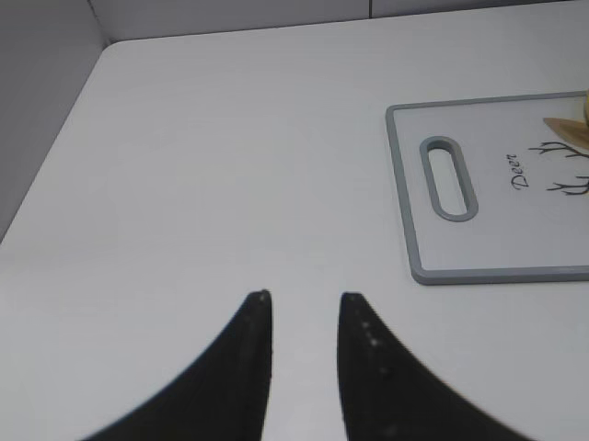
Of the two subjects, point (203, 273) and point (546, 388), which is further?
point (203, 273)

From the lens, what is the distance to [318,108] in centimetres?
53.7

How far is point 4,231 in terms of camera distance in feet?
1.525

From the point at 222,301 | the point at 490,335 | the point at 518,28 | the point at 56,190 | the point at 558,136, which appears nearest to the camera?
the point at 490,335

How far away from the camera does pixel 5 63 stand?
472 mm

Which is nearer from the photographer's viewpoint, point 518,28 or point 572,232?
point 572,232

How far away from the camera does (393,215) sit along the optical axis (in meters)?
0.424

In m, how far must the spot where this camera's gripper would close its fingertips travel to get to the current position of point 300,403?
0.233

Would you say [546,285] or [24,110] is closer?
[546,285]

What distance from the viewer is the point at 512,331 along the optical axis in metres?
0.344

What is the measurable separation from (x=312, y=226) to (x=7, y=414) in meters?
0.284

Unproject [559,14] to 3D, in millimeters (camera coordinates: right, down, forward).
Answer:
(350, -258, 609)

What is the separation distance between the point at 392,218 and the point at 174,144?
0.870ft

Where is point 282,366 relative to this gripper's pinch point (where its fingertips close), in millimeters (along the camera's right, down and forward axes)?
(-13, 89, 224)

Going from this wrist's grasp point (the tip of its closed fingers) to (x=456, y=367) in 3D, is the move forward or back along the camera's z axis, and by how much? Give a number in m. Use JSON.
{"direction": "forward", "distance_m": 0.211}

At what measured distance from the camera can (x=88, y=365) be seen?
361 millimetres

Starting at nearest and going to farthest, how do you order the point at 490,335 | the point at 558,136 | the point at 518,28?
the point at 490,335, the point at 558,136, the point at 518,28

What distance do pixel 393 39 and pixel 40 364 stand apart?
0.548 m

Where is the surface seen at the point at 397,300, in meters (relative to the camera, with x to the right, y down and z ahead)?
(0.082, 0.077, 0.369)

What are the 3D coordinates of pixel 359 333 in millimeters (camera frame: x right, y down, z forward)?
(13, 26, 93)

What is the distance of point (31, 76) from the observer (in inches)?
20.20

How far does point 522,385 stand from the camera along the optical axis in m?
0.319

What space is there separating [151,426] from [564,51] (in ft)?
2.097

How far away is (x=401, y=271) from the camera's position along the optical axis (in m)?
0.386

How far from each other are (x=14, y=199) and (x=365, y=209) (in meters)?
0.366

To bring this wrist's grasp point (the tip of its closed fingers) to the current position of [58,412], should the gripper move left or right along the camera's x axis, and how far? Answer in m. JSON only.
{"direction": "left", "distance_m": 0.180}

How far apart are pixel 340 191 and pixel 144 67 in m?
0.365
